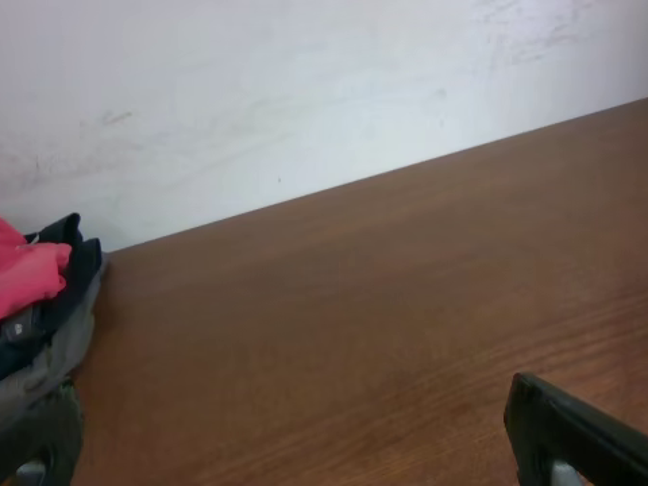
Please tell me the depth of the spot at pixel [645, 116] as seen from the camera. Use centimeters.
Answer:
Roughly 71.2 cm.
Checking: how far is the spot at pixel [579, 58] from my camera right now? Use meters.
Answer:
About 0.710 m from the camera.
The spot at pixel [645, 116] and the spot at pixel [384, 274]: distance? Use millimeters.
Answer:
About 566 mm, straight-line.
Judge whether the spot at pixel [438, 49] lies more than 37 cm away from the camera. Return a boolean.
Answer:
true
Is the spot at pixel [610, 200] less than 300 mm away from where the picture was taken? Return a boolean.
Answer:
false
